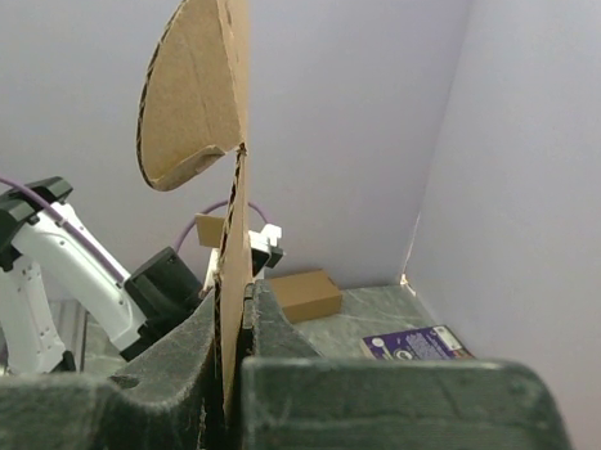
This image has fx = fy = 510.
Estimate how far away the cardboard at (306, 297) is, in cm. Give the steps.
Physical size ≈ 10.5 cm
Endpoints: (302, 272), (311, 319)
Size in pixels = √((311 - 302)² + (319 - 272)²) = 48 px
Distance = focal length × physical size / size in pixels = 510 × 10.5 / 48 = 111.6 cm
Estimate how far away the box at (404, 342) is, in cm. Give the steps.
Physical size ≈ 19.9 cm
Endpoints: (363, 342), (460, 342)
Size in pixels = 460 - 363 = 97 px
Distance = focal length × physical size / size in pixels = 510 × 19.9 / 97 = 104.6 cm
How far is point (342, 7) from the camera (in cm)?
85.5
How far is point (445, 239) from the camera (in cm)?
105.6
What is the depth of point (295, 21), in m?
0.852
